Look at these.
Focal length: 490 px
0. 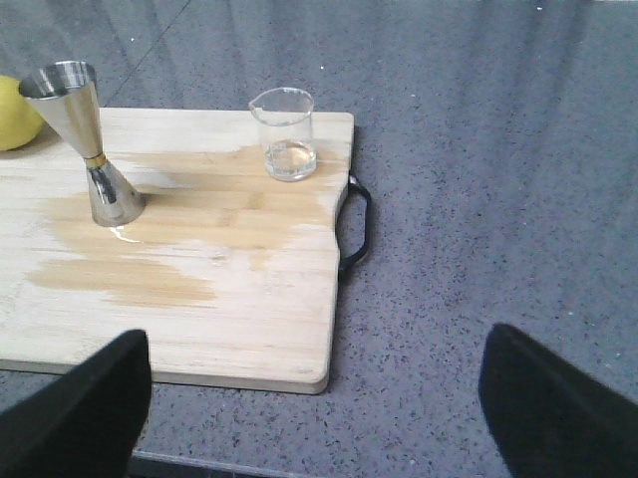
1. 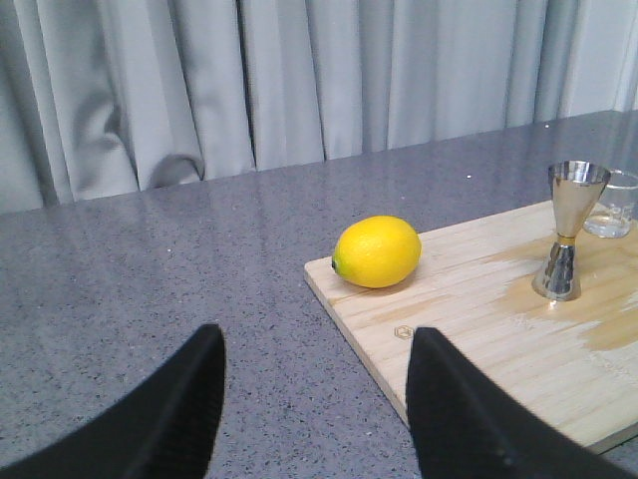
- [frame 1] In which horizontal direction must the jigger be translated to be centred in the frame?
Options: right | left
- left
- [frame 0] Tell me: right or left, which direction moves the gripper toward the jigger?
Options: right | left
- left
